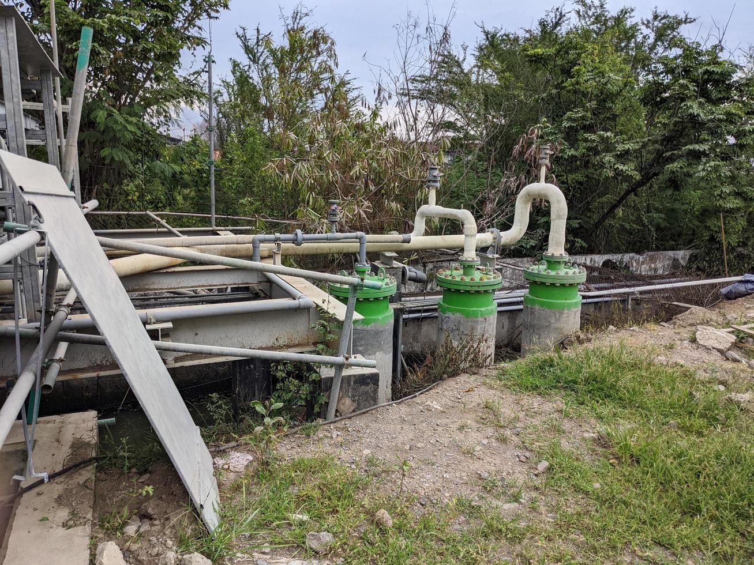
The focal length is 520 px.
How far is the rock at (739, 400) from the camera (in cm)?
398.0
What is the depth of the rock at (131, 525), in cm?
223.8
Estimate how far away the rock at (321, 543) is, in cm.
234.6
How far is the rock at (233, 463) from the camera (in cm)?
290.6
